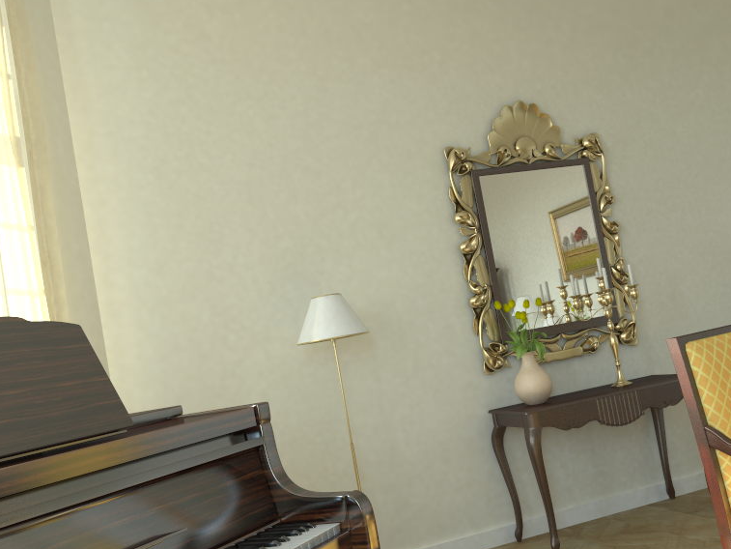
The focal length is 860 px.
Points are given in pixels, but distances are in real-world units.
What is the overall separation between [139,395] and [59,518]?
2.91 m

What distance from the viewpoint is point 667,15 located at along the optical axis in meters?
5.70

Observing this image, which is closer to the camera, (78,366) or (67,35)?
(78,366)

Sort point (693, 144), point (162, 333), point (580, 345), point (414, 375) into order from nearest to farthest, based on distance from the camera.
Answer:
1. point (162, 333)
2. point (414, 375)
3. point (580, 345)
4. point (693, 144)

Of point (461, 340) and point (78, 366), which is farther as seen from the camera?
point (461, 340)

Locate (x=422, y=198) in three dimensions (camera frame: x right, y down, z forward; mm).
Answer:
(335, -443, 5016)

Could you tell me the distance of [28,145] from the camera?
13.3ft

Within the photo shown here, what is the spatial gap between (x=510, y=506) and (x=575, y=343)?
105 centimetres

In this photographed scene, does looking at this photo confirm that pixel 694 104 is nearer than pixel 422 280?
No

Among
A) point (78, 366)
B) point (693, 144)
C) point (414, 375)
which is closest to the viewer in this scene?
point (78, 366)

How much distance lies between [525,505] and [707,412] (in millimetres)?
2175

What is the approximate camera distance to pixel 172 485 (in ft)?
6.09

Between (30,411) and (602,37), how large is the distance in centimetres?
478

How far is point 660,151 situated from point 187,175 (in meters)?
3.03

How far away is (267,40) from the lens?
488cm

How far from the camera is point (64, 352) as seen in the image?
6.03ft

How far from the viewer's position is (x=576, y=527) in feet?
16.2

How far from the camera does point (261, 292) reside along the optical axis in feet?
15.3

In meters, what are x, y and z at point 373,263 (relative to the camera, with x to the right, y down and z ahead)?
(0.05, -0.06, 4.88)

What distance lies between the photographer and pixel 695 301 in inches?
215

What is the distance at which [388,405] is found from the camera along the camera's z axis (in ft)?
15.7

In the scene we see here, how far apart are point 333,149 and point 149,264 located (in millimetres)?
1210

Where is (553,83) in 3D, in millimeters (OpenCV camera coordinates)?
(1188, -1203, 5377)
